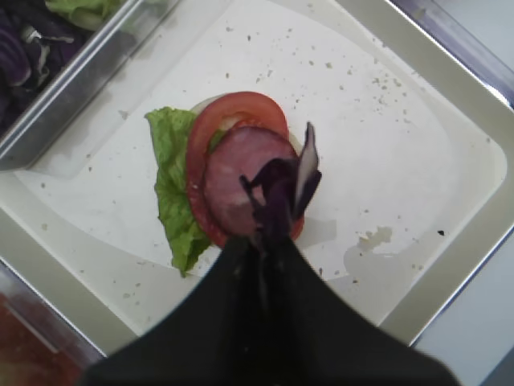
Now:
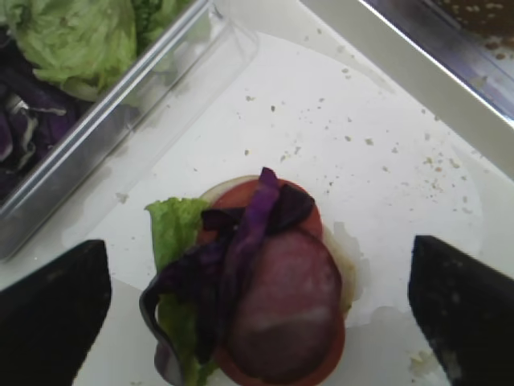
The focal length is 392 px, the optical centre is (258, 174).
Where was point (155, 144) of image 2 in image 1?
[150, 69]
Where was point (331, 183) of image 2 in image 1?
[297, 101]
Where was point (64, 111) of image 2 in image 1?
[72, 39]
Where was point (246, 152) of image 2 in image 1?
[227, 75]
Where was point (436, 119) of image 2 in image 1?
[383, 46]
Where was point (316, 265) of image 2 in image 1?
[281, 156]
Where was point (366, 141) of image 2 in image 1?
[326, 64]
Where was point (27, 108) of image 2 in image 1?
[40, 37]
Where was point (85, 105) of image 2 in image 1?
[89, 34]
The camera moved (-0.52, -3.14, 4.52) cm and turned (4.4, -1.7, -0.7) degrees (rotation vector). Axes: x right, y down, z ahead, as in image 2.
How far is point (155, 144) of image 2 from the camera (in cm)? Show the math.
Same point in image 1: (150, 69)
Lens distortion: small
With the camera's turn undone = (150, 69) rotated by (-4.4, 1.7, 0.7) degrees = (165, 100)
Parallax in y = 100 − 144 = -44 px
Pixels from centre = 100 − 174 = -74 px
Depth = (focal length × move down − pixels from centre × move ahead) / parallax = (392 × (-3.14) − (-74) × 4.52) / (-44) = (-1230.88 − (-334.48)) / (-44) = -896.4 / (-44) = 20.4 cm
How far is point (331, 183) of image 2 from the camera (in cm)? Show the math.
Same point in image 1: (297, 101)
Lens distortion: small
With the camera's turn undone = (297, 101) rotated by (-4.4, 1.7, 0.7) degrees = (309, 132)
Parallax in y = 132 − 183 = -51 px
Pixels from centre = 132 − 174 = -42 px
Depth = (focal length × move down − pixels from centre × move ahead) / parallax = (392 × (-3.14) − (-42) × 4.52) / (-51) = (-1230.88 − (-189.84)) / (-51) = -1041.04 / (-51) = 20.4 cm
